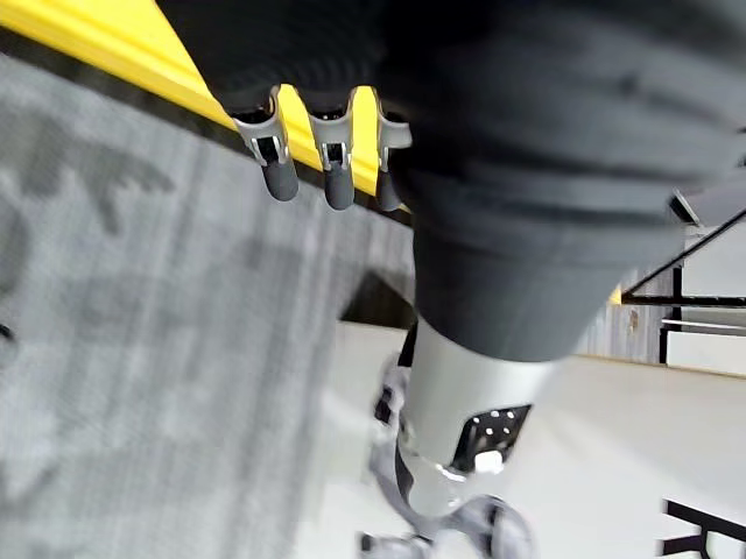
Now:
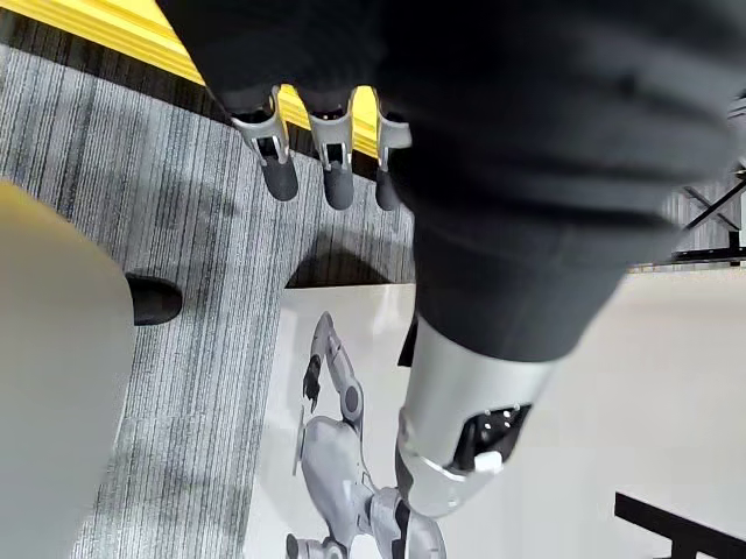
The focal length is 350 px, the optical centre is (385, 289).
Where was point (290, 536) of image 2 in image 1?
[361, 533]
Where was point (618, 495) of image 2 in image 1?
[668, 502]
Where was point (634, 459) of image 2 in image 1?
[678, 480]
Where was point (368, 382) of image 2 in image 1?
hidden
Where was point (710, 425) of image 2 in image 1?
[727, 460]
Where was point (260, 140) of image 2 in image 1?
on the gripper
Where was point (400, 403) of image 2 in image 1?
hidden
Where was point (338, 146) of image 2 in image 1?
on the gripper
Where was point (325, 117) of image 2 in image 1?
on the gripper
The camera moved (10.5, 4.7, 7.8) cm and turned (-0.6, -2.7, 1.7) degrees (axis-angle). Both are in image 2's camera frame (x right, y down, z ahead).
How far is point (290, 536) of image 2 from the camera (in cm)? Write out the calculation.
In image 1: (361, 533)
Lens distortion: small
With the camera's turn undone = (361, 533) rotated by (0.6, 2.7, -1.7) degrees = (385, 528)
Disparity in x = 385 - 290 = 95 px
Pixels from centre = 385 - 385 = 0 px
Depth = (focal length * move right - pixels from centre * move ahead) / disparity = (350 * 10.5 - 0 * 7.8) / 95 = (3675 - 0) / 95 = 3675 / 95 = 38.7 cm
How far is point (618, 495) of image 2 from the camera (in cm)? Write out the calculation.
In image 1: (668, 502)
Lens distortion: small
With the camera's turn undone = (668, 502) rotated by (0.6, 2.7, -1.7) degrees = (701, 497)
Disparity in x = 701 - 618 = 83 px
Pixels from centre = 701 - 385 = 316 px
Depth = (focal length * move right - pixels from centre * move ahead) / disparity = (350 * 10.5 - 316 * 7.8) / 83 = (3675 - 2464.8) / 83 = 1210.2 / 83 = 14.6 cm
